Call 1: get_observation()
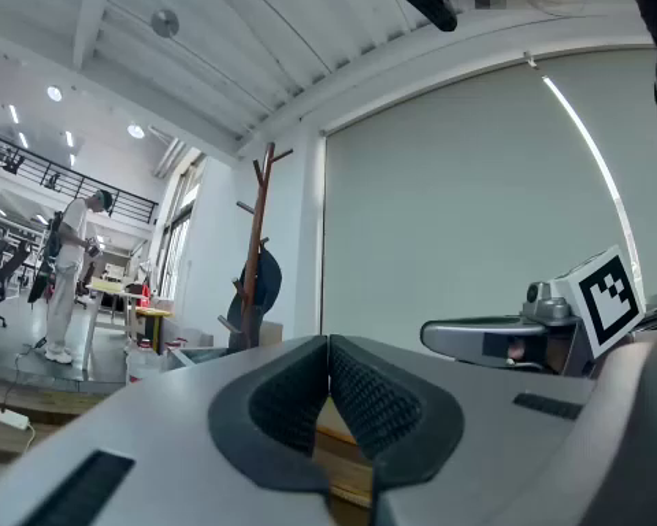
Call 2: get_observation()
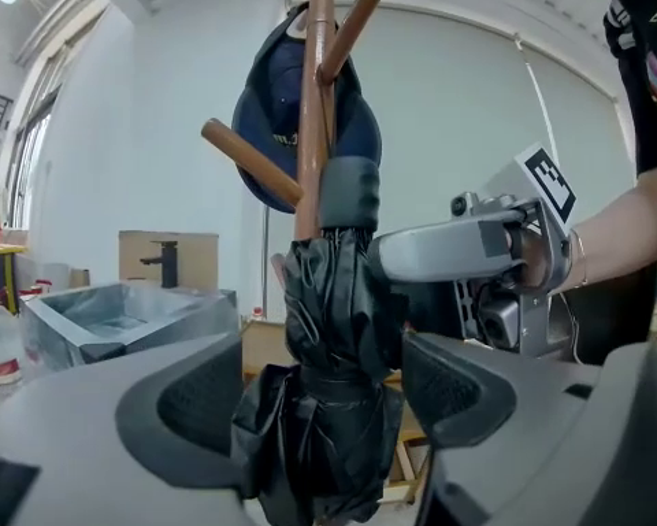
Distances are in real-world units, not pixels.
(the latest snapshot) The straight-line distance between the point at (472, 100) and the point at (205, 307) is 1691mm.
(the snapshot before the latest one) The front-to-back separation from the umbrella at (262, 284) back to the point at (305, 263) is 755mm.
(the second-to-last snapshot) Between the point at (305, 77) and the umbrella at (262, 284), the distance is 1930mm.
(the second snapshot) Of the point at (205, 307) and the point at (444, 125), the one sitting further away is the point at (444, 125).
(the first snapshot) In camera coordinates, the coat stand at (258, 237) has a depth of 661mm.
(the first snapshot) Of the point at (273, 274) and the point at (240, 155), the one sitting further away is the point at (240, 155).
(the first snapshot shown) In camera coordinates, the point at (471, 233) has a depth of 994mm.
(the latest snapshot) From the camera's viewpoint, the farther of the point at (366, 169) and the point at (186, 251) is the point at (186, 251).
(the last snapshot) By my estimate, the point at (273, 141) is 206mm from the camera.
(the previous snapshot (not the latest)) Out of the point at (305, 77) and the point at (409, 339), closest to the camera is the point at (409, 339).
